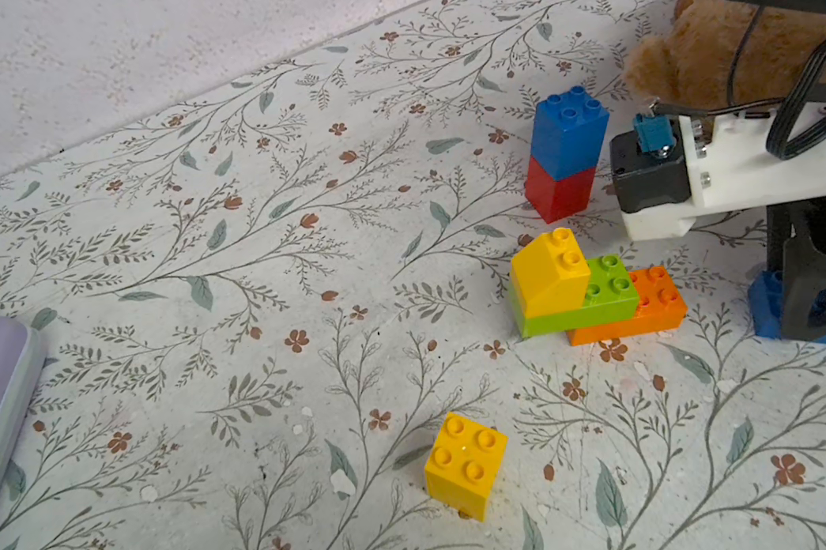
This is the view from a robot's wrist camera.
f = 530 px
Question: is the yellow brick near (471, 446) thinner than 50 mm across
Write 1 for yes and 0 for no.
Answer: 1

Question: Between the yellow brick near (471, 446) and the orange brick near (661, 305), which is nearer the lens?
Answer: the yellow brick

